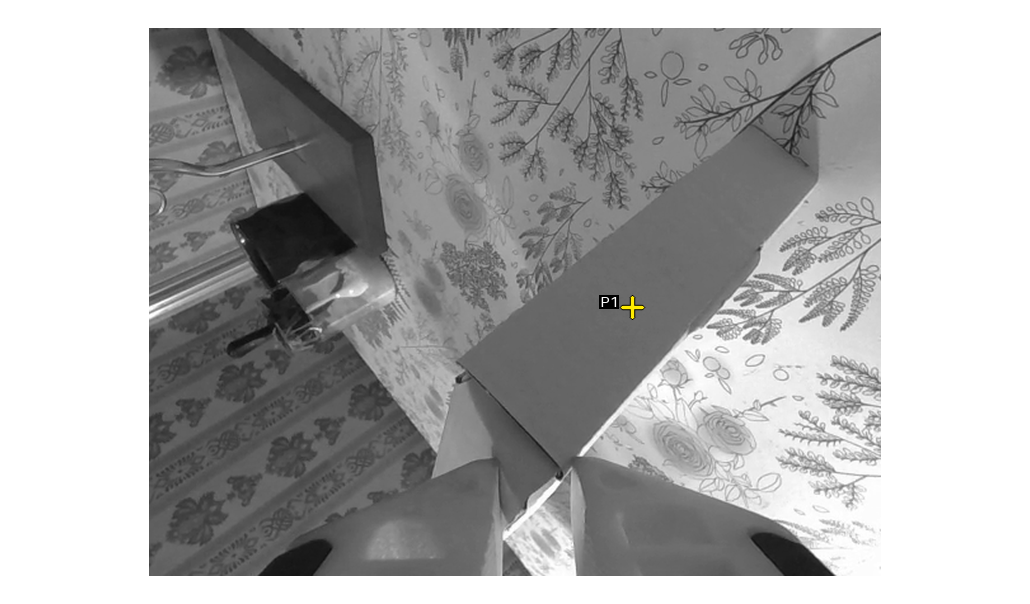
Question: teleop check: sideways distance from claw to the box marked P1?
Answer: 0.021 m right.

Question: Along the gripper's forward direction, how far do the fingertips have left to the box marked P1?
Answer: About 0.030 m.

